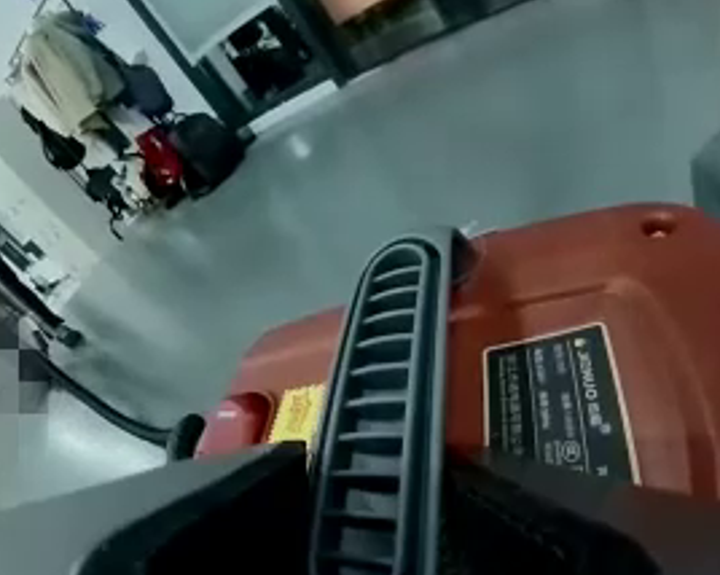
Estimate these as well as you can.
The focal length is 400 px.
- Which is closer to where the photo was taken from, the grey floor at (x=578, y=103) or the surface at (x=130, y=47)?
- The grey floor at (x=578, y=103)
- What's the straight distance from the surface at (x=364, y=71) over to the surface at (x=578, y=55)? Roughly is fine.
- 5 ft
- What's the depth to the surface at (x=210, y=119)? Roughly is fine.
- 7 ft
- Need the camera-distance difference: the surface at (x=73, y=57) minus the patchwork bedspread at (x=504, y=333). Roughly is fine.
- I can't answer that: there isn't a patchwork bedspread in the photo.
